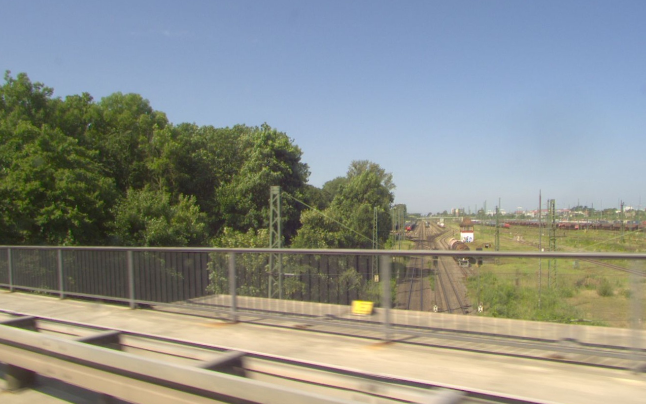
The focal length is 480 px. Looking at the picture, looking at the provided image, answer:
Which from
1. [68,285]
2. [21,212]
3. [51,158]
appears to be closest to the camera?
[68,285]

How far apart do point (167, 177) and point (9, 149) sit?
77.4ft

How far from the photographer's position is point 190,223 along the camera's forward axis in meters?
44.5

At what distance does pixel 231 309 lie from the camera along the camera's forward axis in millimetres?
7733

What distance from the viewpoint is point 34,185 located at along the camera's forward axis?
30894 mm

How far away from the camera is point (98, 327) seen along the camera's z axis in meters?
6.72

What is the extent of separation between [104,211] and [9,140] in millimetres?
10679

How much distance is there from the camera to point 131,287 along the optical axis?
7.92 metres

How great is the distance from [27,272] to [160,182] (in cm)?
4998

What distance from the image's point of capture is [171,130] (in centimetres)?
5340

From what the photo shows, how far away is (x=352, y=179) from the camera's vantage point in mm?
78102

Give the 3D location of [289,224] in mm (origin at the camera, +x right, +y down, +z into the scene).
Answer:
(-4568, 3046, 67499)

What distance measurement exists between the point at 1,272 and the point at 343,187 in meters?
68.1

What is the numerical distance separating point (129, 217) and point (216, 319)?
34.9 m

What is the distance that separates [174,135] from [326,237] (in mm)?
26271

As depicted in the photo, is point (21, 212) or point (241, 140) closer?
point (21, 212)

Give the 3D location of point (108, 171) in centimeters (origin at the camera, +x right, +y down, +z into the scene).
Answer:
(-2280, -303, 5246)

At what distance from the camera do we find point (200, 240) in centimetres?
4424

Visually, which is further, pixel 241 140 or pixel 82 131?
pixel 241 140

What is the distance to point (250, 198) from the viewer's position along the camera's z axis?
59.8 meters

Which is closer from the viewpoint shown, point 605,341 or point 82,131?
point 605,341

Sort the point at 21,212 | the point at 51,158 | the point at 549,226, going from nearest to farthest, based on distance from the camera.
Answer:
the point at 21,212
the point at 51,158
the point at 549,226

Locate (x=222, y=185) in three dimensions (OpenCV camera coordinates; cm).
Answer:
(-1261, -190, 6158)
